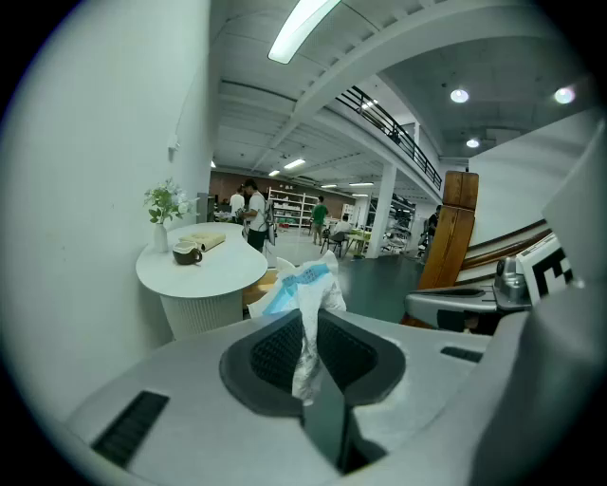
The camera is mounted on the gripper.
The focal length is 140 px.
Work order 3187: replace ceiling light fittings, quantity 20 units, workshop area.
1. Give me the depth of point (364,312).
4.7 feet
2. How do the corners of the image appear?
The corners are black, as the wide-angle view forms a rounded frame.
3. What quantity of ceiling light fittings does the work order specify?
The work order specifies 20 units.
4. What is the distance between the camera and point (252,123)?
7.6 feet
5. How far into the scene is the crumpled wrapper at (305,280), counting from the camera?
0.4 feet
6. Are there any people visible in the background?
Yes, there are.
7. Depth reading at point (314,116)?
5.7 feet
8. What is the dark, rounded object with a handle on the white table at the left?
A cup.
